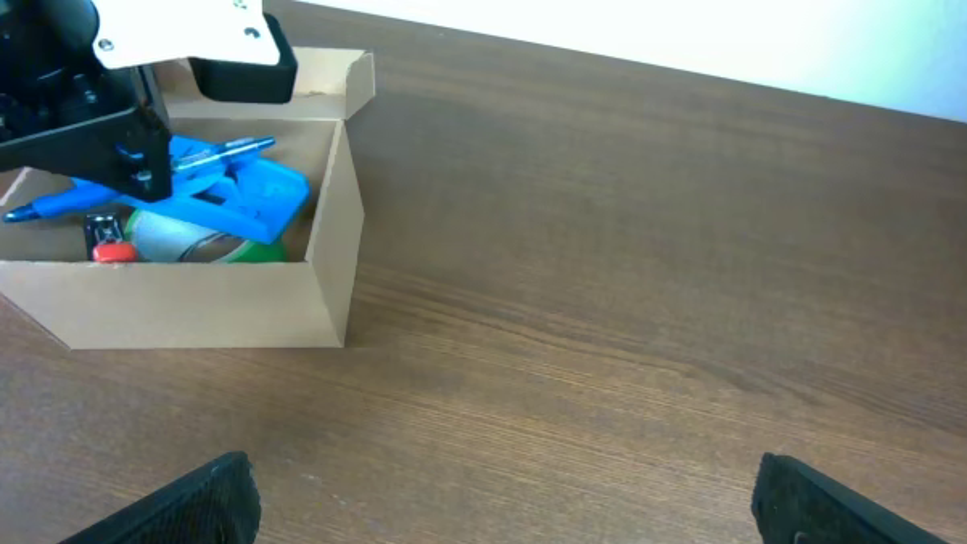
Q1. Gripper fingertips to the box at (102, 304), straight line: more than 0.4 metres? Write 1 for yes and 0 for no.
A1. 0

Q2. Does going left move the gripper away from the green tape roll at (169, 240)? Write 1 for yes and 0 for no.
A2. 0

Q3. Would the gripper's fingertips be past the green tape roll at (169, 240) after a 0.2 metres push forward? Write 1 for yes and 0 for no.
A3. 0

